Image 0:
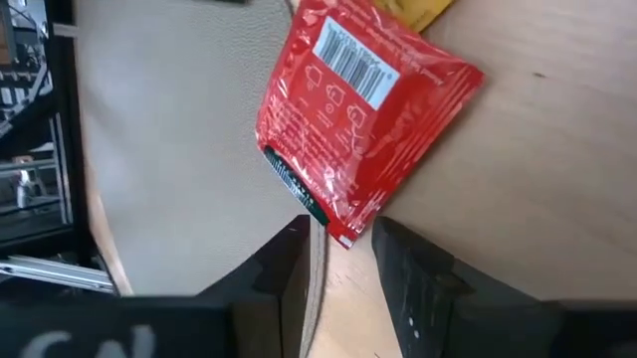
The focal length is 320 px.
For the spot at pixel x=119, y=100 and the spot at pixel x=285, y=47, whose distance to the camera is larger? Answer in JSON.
{"answer": "spot at pixel x=119, y=100"}
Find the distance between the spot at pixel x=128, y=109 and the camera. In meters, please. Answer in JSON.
{"answer_m": 0.247}
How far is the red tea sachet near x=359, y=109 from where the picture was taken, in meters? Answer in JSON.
{"answer_m": 0.089}
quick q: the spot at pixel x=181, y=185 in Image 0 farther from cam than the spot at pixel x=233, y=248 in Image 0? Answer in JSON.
{"answer": true}
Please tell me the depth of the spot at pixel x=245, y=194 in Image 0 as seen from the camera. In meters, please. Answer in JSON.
{"answer_m": 0.155}
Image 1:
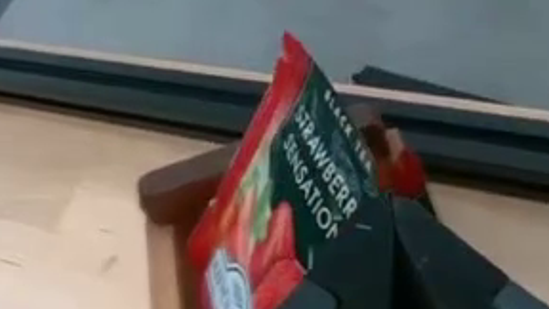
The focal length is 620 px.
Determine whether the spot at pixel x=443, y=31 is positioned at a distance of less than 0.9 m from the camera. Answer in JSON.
{"answer": false}
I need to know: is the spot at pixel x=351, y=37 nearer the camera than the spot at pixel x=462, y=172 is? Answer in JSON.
{"answer": false}
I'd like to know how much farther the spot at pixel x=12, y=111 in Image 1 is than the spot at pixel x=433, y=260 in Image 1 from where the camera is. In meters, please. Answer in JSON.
{"answer_m": 0.224}
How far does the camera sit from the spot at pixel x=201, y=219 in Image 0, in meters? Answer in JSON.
{"answer_m": 0.194}
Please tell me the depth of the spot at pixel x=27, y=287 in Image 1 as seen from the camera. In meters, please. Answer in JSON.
{"answer_m": 0.248}
